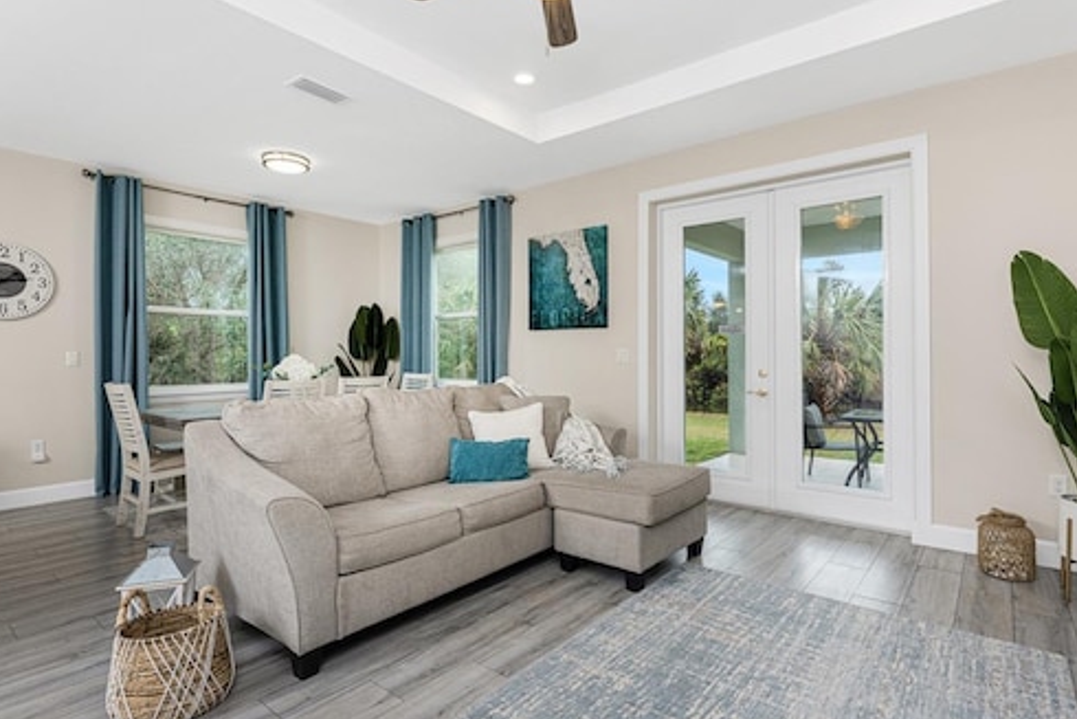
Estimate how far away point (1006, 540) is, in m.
2.932
